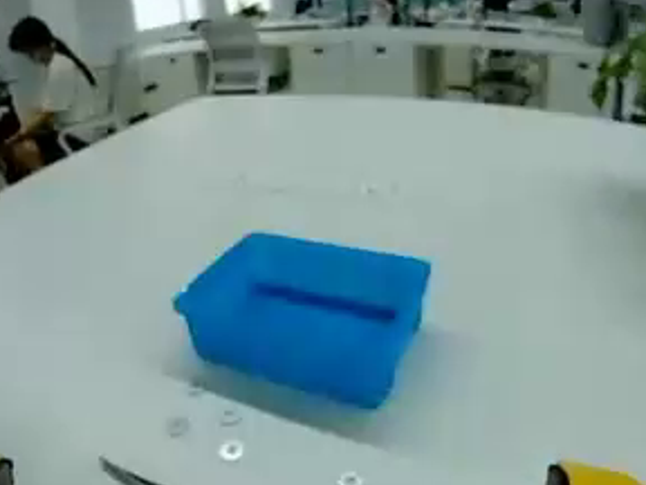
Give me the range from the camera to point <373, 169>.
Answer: 67.9cm
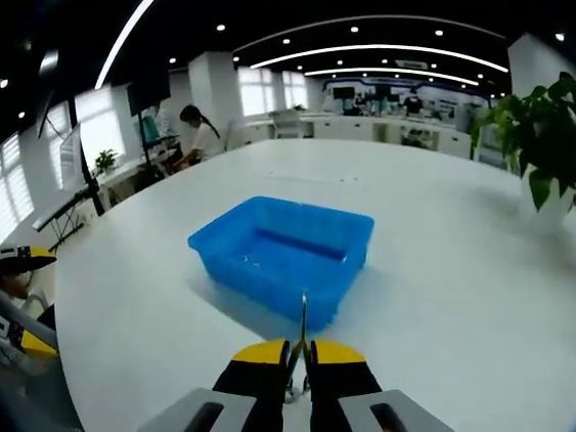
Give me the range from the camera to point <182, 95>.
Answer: 396.1cm
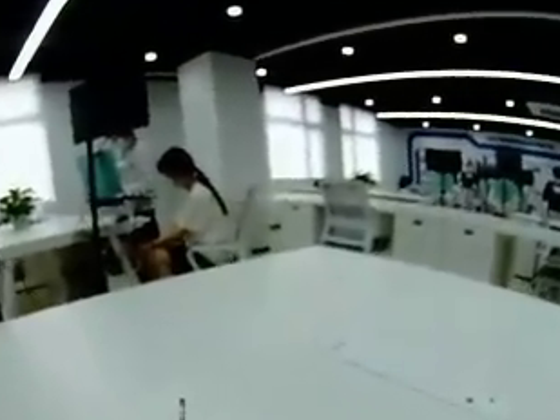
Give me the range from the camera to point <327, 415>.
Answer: 33.7cm
